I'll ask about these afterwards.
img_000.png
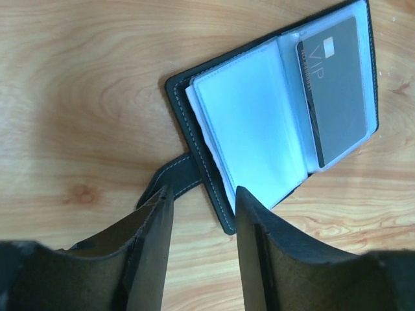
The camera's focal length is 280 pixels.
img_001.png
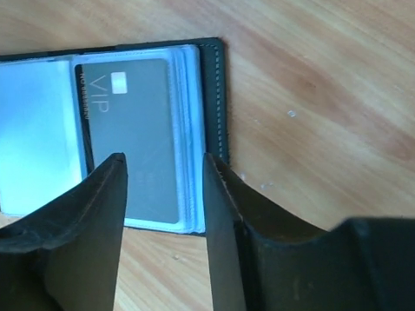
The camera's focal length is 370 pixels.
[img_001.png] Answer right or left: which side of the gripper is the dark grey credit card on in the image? Left.
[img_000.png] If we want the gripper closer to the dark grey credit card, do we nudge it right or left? Right.
